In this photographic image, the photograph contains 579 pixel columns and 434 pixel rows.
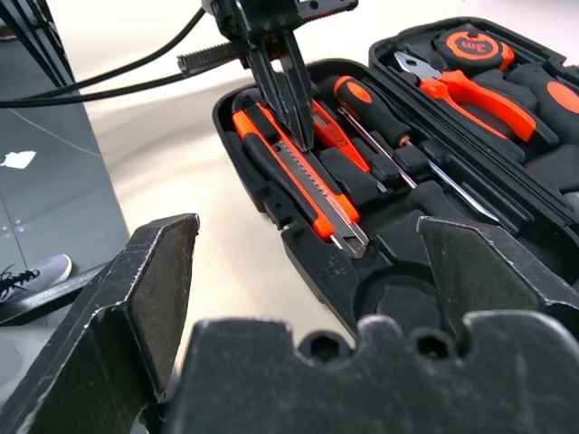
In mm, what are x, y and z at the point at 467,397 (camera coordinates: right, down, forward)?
(21, 21, 42)

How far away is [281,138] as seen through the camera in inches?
9.86

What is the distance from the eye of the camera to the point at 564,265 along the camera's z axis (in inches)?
7.68

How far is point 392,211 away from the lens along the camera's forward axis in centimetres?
23.2

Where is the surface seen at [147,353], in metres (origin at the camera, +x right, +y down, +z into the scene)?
(-0.024, 0.025, 0.063)

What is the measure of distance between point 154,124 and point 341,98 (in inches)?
6.40

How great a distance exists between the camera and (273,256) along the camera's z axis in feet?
0.75

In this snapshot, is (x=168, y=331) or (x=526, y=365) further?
(x=168, y=331)

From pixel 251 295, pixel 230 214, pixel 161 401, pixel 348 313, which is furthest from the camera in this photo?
pixel 230 214

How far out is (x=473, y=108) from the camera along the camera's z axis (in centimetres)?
27.6

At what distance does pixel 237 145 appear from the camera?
0.26m

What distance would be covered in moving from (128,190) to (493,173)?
0.833ft

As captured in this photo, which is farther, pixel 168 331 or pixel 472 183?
pixel 472 183

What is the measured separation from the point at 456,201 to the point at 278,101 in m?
0.13

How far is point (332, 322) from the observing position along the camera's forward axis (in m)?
0.20

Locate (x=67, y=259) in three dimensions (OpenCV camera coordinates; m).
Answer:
(-0.645, 0.127, 1.052)

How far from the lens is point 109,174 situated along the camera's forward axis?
0.28 meters

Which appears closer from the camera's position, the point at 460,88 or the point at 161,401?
the point at 161,401

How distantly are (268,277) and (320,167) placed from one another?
7.9 cm

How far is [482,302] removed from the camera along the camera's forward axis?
7.4cm

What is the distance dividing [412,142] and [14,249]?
1275mm

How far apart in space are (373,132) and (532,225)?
0.12 metres

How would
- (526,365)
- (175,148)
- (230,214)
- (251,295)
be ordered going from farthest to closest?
(175,148)
(230,214)
(251,295)
(526,365)
